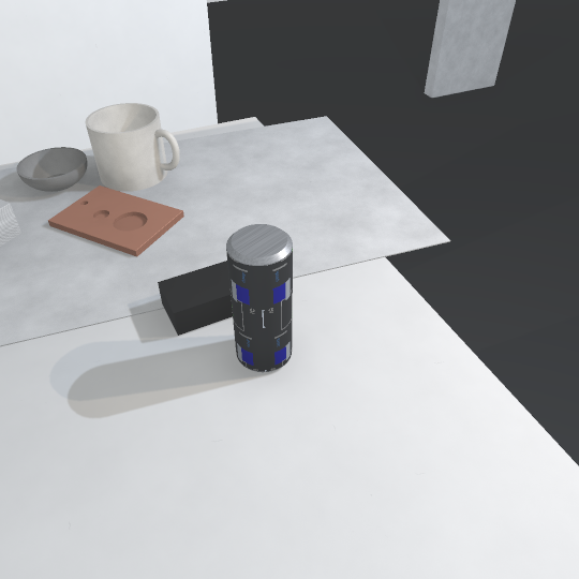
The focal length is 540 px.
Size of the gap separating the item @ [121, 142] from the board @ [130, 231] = 1 centimetre
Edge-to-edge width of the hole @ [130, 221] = 4 centimetres
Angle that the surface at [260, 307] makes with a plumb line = 0°
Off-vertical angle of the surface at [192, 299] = 90°
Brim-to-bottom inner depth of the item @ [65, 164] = 3 centimetres
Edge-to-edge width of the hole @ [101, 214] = 2 centimetres
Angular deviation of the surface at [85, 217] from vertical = 90°
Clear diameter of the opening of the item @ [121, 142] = 9 centimetres
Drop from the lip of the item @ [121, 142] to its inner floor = 8 centimetres
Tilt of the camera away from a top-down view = 49°
